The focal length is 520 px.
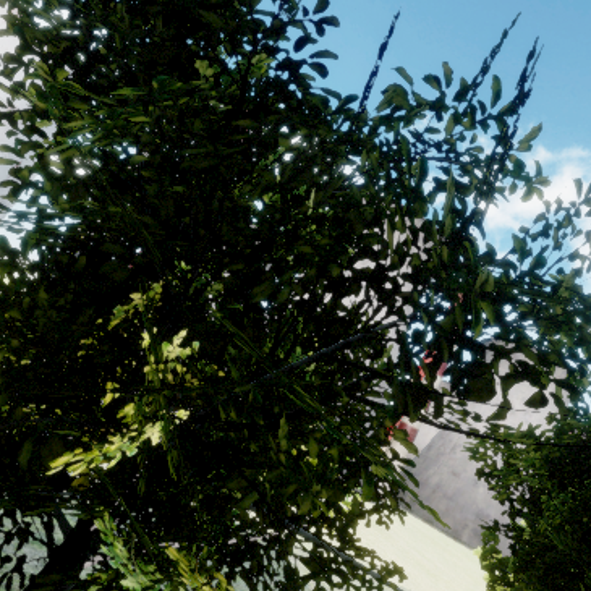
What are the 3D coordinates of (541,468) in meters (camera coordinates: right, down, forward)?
(5.96, 4.16, 12.17)

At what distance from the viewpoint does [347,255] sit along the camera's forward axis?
13.0ft

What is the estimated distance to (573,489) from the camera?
11.5m

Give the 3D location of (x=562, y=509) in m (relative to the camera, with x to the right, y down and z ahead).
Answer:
(6.33, 5.03, 11.90)

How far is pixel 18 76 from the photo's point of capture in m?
73.4

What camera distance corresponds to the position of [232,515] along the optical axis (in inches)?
199

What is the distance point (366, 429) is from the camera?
6582 millimetres

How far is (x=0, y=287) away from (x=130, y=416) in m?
1.65

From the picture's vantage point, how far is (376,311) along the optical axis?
3645 mm

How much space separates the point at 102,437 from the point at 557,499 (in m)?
11.3

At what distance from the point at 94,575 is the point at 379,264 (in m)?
4.15

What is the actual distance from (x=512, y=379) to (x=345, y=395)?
214 centimetres

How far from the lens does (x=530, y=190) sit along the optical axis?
5457mm

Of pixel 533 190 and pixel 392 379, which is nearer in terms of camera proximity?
pixel 392 379

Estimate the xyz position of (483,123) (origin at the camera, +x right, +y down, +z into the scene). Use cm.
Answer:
(198, -179, 531)

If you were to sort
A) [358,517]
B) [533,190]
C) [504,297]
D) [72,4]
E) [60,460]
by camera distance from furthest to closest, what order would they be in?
[358,517] > [533,190] > [60,460] > [504,297] > [72,4]

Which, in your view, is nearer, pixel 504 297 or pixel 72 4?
pixel 72 4

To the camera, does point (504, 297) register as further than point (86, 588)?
No

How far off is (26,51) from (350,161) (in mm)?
4339

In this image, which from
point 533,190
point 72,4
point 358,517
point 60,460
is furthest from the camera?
point 358,517

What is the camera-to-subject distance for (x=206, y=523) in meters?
4.92

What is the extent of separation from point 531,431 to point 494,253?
35.5 ft

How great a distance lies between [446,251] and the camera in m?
2.60
